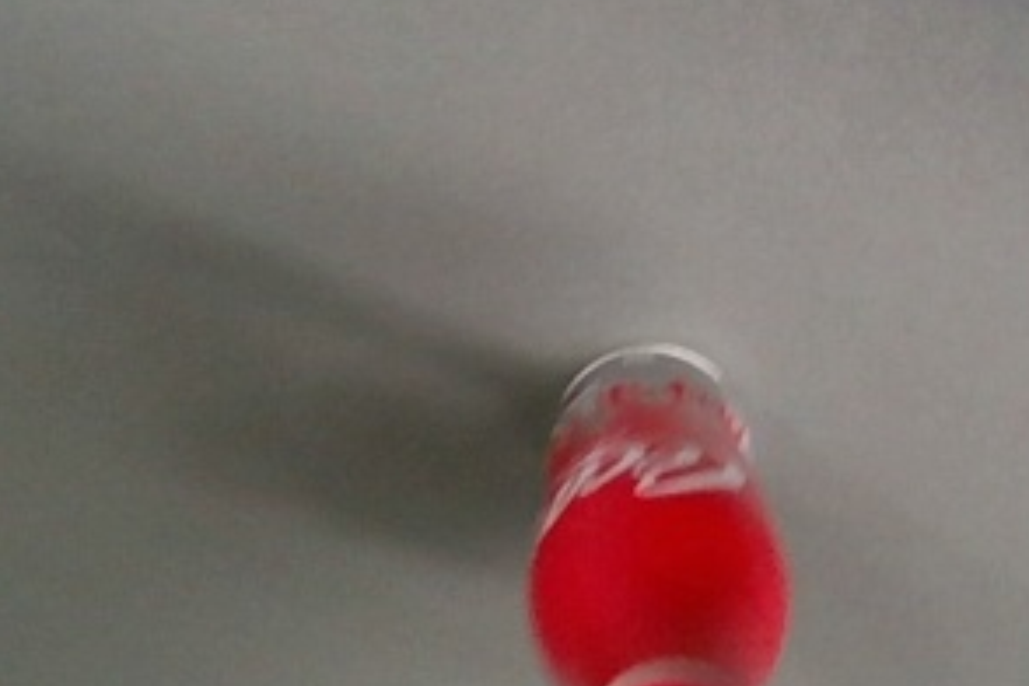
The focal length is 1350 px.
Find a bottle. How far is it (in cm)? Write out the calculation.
Pixel: (656, 586)
Opposite edges: (533, 621), (785, 621)
Span in the image = 785 - 533 = 252 px
Physical span ~ 4.5 cm
Distance from the camera = focal length * physical span / span in the image = 1350 * 4.5 / 252 = 24.1 cm
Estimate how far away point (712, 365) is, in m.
0.35
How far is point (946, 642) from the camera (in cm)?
37.2
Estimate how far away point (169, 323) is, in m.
0.34
